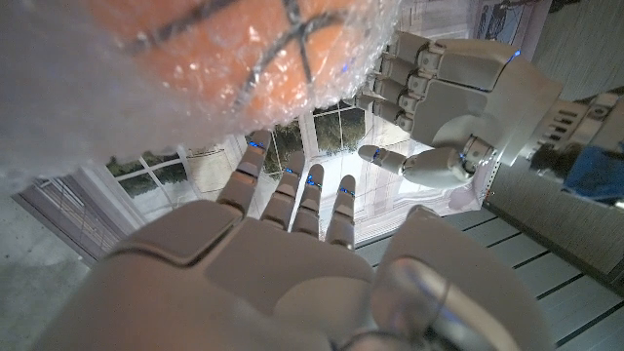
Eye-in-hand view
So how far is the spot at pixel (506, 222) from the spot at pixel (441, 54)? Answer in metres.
2.336 m.
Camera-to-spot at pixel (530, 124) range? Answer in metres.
0.165 m.
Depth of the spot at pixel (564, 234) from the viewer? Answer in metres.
1.606 m.
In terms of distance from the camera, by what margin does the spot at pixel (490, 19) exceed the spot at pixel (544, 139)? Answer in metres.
0.510 m.
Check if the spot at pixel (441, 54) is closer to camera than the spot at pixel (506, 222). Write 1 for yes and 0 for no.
1
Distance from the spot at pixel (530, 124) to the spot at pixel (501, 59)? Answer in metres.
0.050 m.
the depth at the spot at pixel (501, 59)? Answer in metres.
0.163 m.
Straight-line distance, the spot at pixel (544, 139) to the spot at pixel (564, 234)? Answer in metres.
2.231 m.
